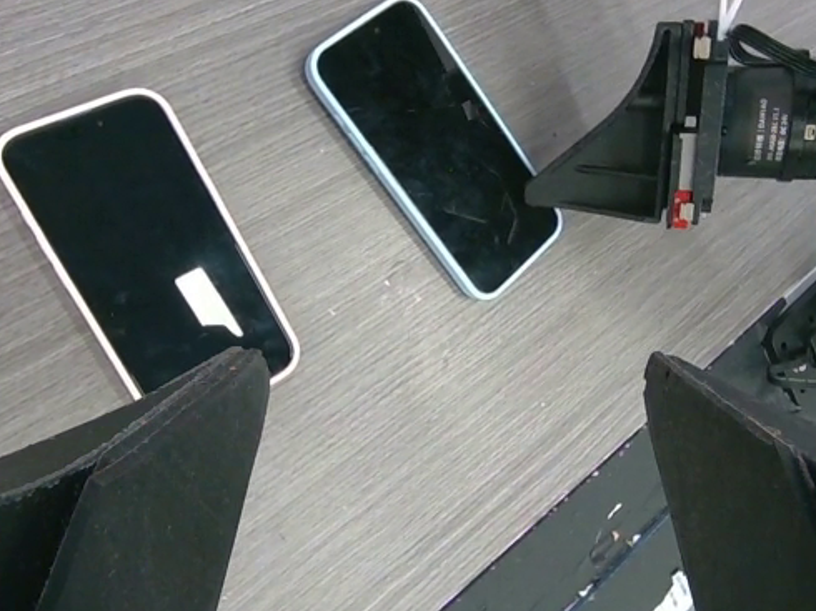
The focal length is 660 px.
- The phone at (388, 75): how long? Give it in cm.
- around 16.4 centimetres
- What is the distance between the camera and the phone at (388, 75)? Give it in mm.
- Depth: 351 millimetres.
